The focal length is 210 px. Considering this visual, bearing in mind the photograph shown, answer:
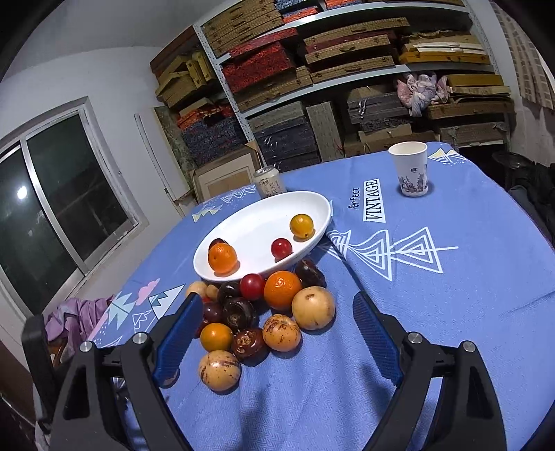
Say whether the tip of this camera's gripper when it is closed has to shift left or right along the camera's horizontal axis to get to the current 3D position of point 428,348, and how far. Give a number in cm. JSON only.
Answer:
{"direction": "right", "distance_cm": 5.7}

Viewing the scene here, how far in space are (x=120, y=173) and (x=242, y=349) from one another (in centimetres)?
152.4

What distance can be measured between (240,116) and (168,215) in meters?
0.91

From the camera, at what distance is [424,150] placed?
0.26 meters

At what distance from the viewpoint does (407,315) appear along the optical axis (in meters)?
0.17

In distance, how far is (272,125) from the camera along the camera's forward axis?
51.59 inches

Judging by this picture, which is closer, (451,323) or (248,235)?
(451,323)

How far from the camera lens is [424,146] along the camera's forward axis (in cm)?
28.0

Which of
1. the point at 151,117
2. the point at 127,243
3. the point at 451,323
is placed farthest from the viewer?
the point at 151,117

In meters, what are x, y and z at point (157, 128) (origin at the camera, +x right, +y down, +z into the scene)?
(-0.980, -0.873, 1.358)

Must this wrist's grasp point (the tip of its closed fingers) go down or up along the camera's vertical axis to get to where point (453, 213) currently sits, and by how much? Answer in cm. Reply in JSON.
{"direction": "up", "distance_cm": 7.1}

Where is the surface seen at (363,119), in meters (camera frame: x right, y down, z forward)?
(0.512, -0.715, 1.085)

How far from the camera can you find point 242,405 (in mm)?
153

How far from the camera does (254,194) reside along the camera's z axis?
62.3 cm

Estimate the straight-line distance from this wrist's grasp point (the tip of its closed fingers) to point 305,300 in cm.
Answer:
7.9

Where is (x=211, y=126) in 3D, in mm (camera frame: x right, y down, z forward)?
(-529, -867, 1467)

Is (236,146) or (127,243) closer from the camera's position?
(127,243)

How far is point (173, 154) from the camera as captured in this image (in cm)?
152.2

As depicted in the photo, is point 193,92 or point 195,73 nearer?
point 195,73

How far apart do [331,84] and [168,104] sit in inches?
53.38

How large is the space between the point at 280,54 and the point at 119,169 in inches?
50.39

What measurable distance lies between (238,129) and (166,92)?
78.6 cm

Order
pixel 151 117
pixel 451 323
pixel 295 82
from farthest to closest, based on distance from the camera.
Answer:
pixel 151 117 > pixel 295 82 > pixel 451 323

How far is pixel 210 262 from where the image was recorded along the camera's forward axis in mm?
320

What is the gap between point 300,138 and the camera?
1.31 m

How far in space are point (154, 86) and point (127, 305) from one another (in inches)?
74.57

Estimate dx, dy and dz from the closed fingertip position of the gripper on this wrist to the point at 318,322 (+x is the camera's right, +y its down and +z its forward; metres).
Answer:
(0.037, 0.046, 0.062)
